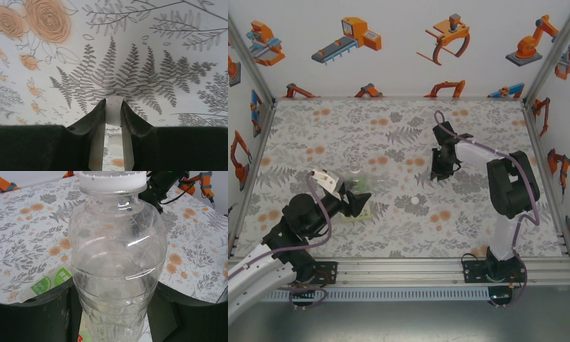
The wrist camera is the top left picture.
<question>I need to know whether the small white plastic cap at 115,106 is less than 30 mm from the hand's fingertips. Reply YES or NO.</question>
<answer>YES</answer>
